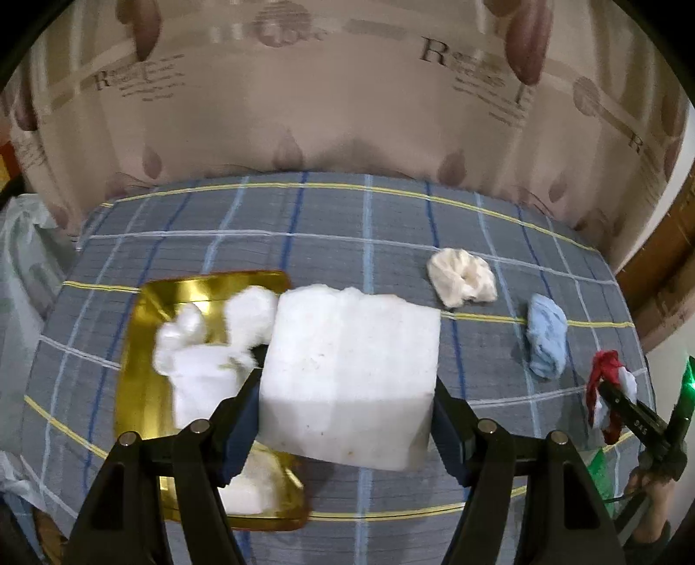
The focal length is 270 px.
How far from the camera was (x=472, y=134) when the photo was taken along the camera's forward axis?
336 millimetres

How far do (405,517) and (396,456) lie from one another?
168mm

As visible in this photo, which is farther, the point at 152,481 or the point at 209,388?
the point at 209,388

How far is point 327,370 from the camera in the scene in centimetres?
10.2

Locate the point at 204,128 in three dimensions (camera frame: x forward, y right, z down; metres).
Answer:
(0.329, -0.228, -0.282)

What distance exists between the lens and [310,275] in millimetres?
321

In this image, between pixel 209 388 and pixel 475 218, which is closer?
pixel 209 388

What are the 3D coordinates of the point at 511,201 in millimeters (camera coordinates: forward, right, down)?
(447, 351, -205)

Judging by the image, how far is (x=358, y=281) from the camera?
0.32 metres

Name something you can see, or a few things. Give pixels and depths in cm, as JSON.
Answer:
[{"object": "gold tray", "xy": [143, 378], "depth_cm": 21.7}, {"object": "pale blue towel", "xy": [546, 334], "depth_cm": 26.7}, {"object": "white fluffy cloths", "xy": [203, 360], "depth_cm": 20.5}, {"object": "cream scrunchie", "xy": [461, 278], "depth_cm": 30.3}, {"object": "white foam block", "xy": [349, 376], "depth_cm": 10.1}, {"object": "checked cloth", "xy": [303, 234], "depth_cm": 35.6}]

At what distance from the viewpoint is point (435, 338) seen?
0.11 meters

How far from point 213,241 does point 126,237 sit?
7.52 inches

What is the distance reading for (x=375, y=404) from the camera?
0.318 feet

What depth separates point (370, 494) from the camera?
7.63 inches

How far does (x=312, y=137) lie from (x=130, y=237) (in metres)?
0.35

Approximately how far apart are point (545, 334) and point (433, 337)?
0.28m

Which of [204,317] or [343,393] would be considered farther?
[204,317]

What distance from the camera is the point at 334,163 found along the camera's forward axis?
0.40 m
